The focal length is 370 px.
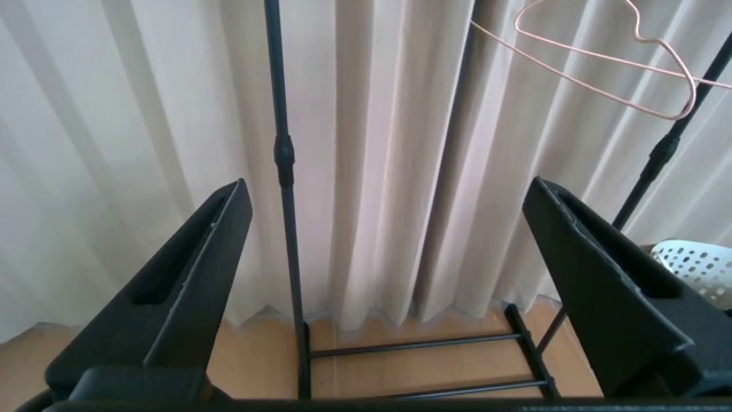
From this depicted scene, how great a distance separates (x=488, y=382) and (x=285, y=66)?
1.083 m

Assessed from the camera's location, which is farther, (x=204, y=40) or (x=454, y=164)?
(x=454, y=164)

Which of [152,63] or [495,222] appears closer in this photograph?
[152,63]

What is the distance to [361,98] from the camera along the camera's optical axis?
769 millimetres

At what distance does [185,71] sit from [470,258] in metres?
0.925

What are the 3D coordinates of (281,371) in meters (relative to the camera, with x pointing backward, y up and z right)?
(-1.181, -0.527, -0.260)

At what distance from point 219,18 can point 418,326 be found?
42.92 inches

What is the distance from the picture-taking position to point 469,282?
124.4cm

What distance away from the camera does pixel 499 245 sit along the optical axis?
1096 millimetres

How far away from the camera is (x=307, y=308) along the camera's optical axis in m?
1.261

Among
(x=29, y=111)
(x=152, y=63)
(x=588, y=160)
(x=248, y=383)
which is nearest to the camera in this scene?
(x=152, y=63)

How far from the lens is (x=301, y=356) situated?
102.9cm

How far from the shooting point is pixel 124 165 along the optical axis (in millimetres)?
862

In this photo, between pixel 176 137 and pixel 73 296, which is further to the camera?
pixel 73 296

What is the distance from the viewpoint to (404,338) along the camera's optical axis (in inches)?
50.48

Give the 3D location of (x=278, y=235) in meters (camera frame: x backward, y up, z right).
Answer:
(-1.052, -0.085, -0.239)

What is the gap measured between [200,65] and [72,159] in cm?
39.8

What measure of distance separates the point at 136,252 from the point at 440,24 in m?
0.989

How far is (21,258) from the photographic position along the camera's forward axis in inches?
40.32

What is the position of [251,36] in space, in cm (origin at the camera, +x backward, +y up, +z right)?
(-70.4, 31.6, -21.2)

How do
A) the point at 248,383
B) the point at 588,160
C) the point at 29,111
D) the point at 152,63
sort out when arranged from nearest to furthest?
1. the point at 152,63
2. the point at 29,111
3. the point at 588,160
4. the point at 248,383

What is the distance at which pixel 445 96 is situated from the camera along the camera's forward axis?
782 millimetres

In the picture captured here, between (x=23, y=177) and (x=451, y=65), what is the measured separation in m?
0.993
